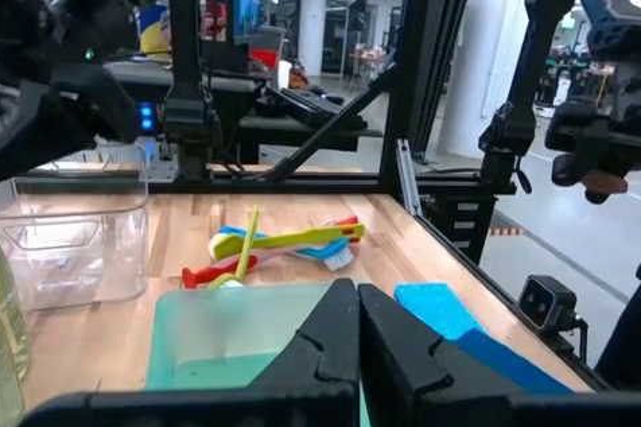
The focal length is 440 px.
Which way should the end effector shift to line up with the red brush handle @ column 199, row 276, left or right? Left.
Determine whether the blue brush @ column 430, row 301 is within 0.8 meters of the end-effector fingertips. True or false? True.
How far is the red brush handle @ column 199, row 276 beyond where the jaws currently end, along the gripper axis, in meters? 0.346 meters.
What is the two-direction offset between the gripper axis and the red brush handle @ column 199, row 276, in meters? Left by 0.149 meters, then down by 0.168 meters.
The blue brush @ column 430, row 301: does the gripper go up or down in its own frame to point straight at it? Down.
